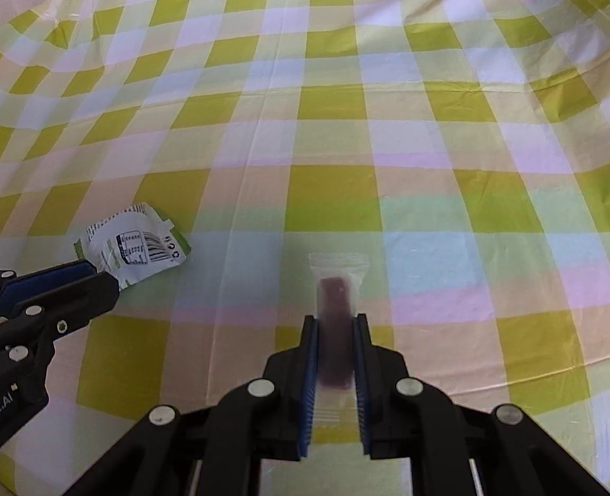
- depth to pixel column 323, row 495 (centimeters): 10.7
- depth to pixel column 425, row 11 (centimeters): 28.8
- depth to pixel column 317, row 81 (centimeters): 27.3
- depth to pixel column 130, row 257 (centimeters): 15.2
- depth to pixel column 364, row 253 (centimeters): 17.1
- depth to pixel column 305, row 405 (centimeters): 7.5
